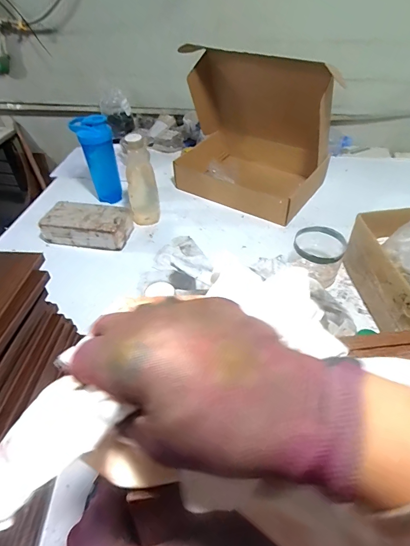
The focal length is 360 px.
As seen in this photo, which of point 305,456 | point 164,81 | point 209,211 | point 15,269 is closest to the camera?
point 305,456

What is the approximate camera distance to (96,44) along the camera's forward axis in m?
1.278

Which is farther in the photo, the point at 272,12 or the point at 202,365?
the point at 272,12

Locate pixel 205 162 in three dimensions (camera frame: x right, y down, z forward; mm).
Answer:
(2, -353, 1149)

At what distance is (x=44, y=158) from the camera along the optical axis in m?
1.707

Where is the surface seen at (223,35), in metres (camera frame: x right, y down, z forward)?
(0.062, -0.800, 1.213)

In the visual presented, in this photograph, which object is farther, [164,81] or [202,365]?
[164,81]

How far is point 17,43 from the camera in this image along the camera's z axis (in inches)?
49.63

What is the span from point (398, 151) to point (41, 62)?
1309 millimetres

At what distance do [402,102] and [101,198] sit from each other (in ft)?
3.303

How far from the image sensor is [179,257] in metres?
0.867

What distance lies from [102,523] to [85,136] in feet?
3.011

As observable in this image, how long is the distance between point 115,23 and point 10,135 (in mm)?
712

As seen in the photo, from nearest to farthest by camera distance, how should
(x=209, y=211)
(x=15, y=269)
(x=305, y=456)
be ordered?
(x=305, y=456)
(x=15, y=269)
(x=209, y=211)

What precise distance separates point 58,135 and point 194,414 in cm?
174.2

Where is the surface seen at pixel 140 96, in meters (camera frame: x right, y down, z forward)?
(-0.253, -0.694, 1.412)

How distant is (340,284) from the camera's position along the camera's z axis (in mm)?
775

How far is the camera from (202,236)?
93.5cm

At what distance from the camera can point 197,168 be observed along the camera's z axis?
110.9cm

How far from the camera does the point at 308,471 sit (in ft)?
0.419

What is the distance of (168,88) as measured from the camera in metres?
1.381

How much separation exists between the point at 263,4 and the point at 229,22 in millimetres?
117

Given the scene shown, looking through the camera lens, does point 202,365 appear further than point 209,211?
No
